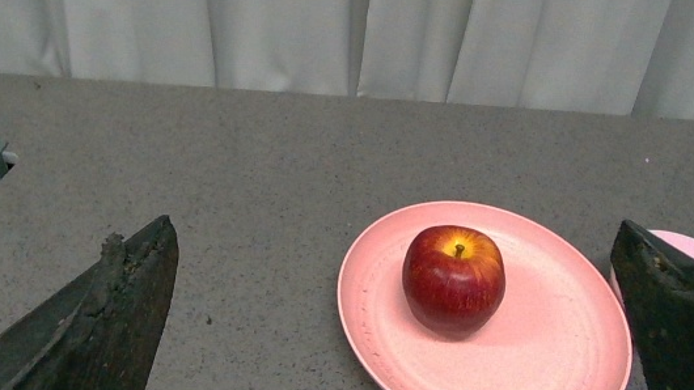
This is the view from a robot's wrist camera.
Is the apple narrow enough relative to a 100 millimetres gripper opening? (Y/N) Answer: Y
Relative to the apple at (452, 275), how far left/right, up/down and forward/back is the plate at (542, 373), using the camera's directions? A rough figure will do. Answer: right: 71 millimetres, down: 77 millimetres and forward: 13 millimetres
